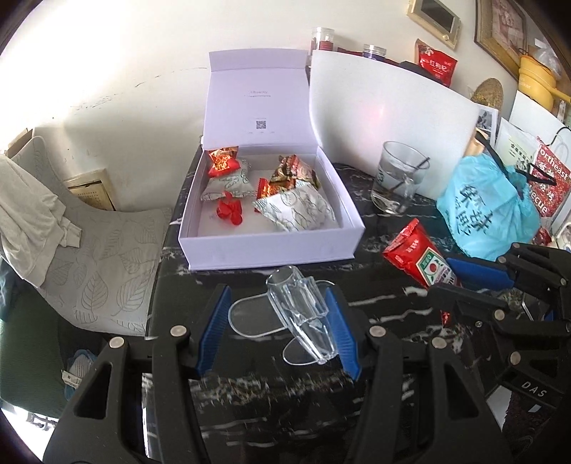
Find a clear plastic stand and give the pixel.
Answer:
(303,314)

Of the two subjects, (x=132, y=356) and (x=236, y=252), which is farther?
(x=236, y=252)

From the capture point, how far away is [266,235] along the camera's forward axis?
241mm

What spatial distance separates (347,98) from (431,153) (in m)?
0.203

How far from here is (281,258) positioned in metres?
0.276

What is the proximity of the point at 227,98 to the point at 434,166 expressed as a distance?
456 millimetres

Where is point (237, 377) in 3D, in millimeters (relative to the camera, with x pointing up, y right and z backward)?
(-152, -42, -185)

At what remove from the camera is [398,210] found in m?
0.351

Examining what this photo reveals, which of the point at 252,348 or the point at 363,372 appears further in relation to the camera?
the point at 252,348

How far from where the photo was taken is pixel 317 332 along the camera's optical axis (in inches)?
4.21

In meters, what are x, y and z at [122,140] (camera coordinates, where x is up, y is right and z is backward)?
(0.304, -0.537, -0.570)

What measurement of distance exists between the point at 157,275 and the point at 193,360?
0.240m

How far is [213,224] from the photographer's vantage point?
32.2 cm

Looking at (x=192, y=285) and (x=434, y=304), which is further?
(x=192, y=285)

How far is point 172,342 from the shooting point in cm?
6.7

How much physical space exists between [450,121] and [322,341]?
0.442 metres

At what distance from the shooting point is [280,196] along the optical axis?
298mm

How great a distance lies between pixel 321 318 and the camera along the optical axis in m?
0.109
